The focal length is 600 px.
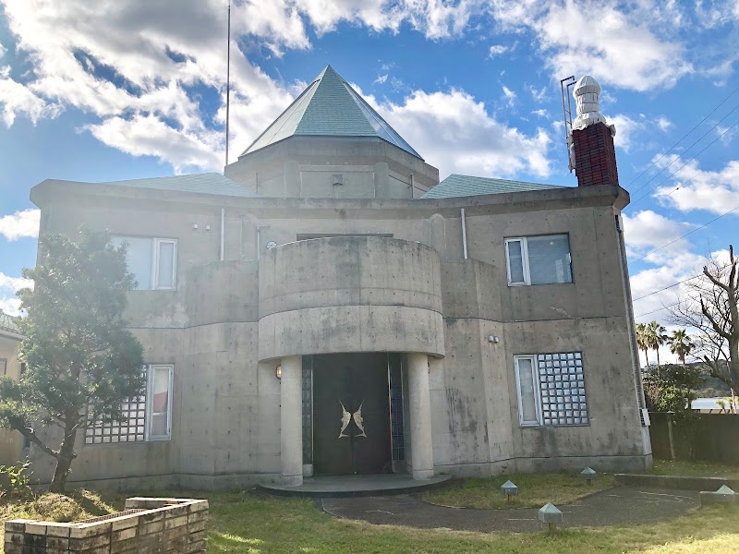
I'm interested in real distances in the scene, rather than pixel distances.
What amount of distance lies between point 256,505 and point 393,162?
499 inches

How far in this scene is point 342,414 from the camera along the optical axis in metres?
15.9

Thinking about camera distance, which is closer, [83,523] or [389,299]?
[83,523]

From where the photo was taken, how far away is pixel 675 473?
15.7 meters

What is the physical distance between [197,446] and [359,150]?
10.9 metres

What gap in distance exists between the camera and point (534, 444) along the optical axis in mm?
16156

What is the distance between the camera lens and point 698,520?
9883 mm

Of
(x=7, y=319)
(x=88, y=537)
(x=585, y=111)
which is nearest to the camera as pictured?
(x=88, y=537)

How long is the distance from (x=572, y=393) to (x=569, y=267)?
3.60 m

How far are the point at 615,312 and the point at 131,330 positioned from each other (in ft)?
42.7

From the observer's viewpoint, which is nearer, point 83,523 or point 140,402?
point 83,523

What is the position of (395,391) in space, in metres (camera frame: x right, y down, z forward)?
(0.71, 3.09, 16.22)

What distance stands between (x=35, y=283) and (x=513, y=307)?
12.0 m

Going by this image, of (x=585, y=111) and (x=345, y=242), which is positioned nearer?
(x=345, y=242)

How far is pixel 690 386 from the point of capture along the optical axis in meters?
23.6

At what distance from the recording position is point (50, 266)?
12.6 meters

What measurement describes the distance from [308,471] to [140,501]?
718cm

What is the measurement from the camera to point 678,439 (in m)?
19.2

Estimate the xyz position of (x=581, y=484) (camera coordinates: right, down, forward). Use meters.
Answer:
(4.99, 4.88, 14.21)

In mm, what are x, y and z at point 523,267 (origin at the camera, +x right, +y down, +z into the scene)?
(4460, -281, 17516)

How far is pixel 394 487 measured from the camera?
43.3 ft

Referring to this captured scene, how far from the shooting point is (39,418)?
12.9 m

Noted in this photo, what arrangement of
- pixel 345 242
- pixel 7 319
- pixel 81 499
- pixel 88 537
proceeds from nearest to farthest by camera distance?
pixel 88 537, pixel 81 499, pixel 345 242, pixel 7 319
